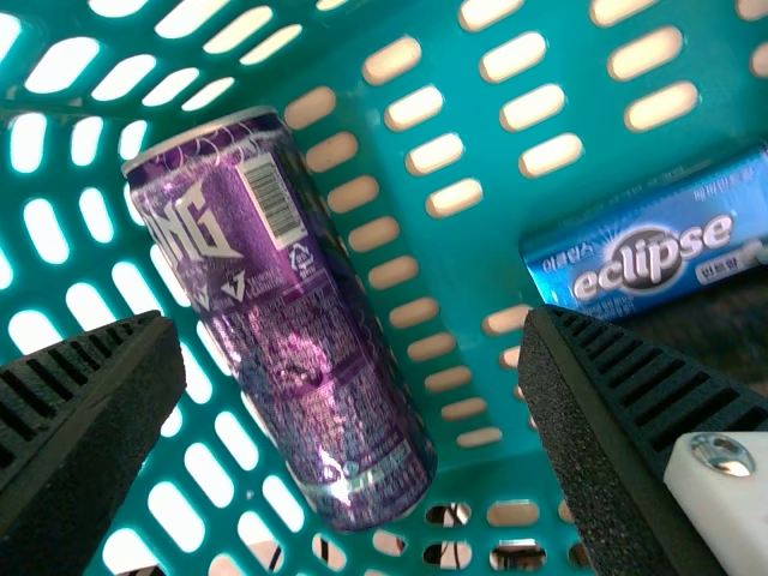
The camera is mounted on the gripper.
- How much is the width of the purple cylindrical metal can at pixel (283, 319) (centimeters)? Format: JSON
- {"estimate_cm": 5.2}
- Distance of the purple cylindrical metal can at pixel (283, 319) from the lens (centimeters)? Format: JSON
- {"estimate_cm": 14.7}
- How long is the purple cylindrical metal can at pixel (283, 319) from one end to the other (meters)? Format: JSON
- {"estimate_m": 0.148}
